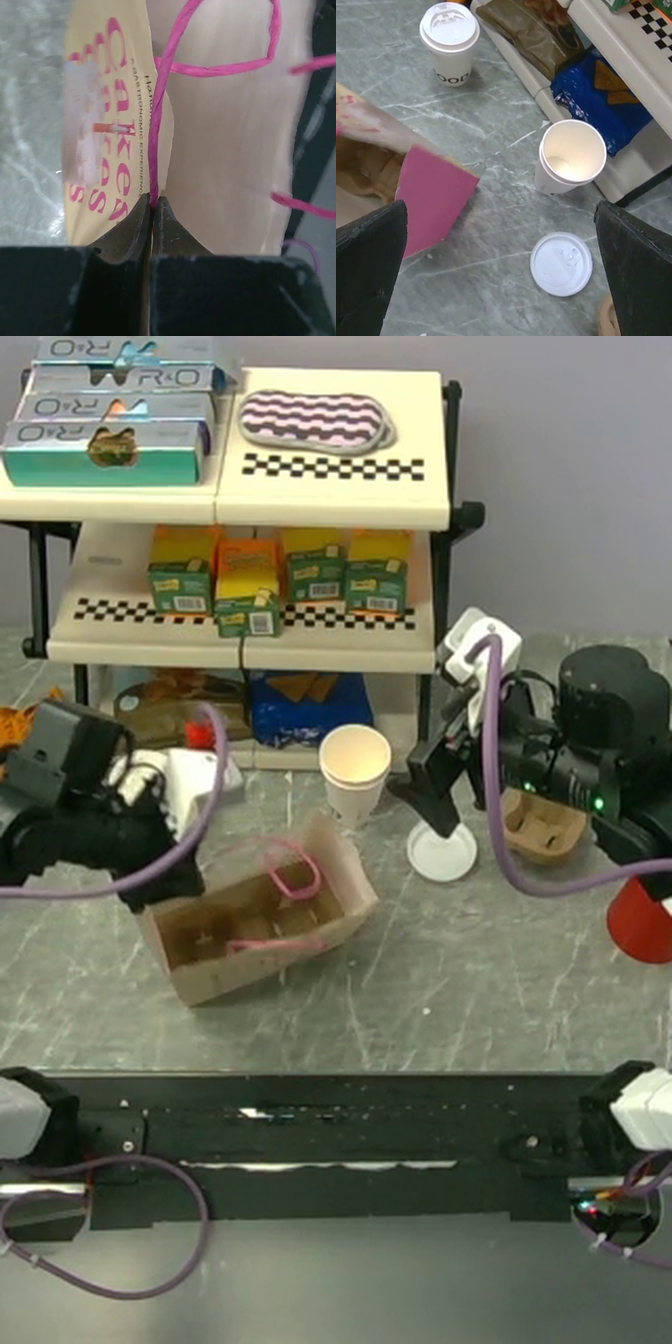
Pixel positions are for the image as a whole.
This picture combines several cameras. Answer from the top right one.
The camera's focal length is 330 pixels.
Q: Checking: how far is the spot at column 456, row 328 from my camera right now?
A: ~0.453 m
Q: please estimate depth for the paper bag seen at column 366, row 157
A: ~0.514 m
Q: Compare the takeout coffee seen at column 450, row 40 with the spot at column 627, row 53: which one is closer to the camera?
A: The spot at column 627, row 53
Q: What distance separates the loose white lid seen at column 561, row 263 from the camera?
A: ~0.490 m
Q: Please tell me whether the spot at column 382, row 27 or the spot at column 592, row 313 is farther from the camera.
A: The spot at column 382, row 27
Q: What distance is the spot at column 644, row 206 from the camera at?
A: ~0.545 m
